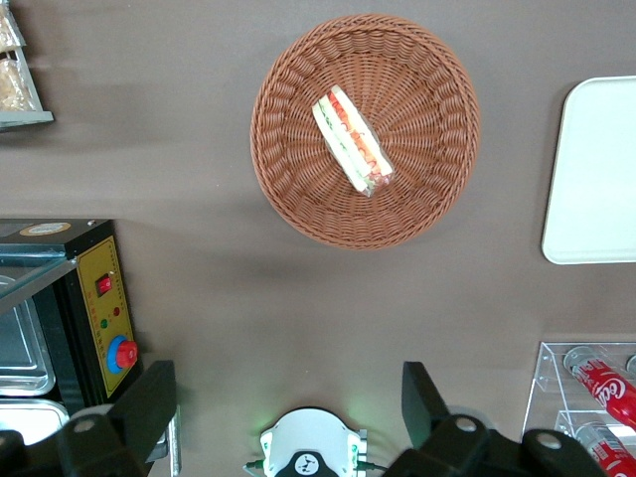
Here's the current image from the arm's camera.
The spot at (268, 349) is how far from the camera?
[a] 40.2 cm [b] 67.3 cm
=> [b] 67.3 cm
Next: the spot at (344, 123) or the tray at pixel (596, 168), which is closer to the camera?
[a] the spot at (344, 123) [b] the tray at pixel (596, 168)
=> [a] the spot at (344, 123)
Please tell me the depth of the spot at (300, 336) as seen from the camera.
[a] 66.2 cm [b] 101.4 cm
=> [a] 66.2 cm
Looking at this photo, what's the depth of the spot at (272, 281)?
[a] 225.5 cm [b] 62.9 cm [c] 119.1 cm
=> [b] 62.9 cm
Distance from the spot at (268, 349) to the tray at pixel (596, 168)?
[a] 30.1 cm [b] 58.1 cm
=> [b] 58.1 cm
